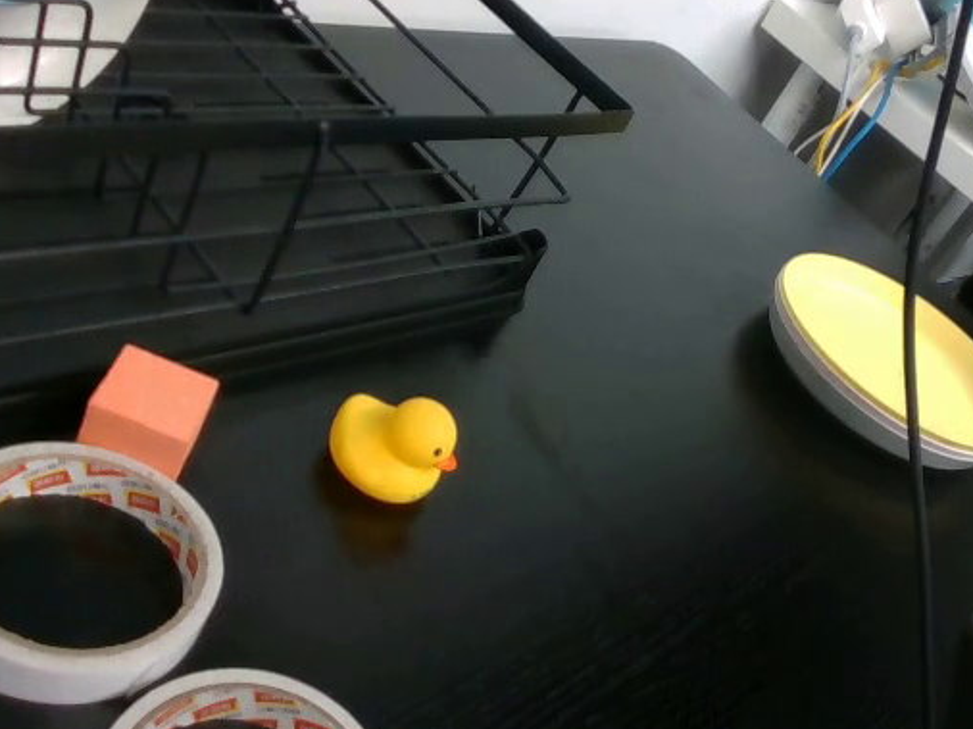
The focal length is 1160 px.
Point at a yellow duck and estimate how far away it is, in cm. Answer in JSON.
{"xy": [391, 451], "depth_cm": 49.4}
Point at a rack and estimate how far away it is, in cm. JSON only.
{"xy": [224, 204], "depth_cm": 60.3}
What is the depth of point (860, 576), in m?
0.639
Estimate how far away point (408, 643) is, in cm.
45.5
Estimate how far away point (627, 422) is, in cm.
64.1
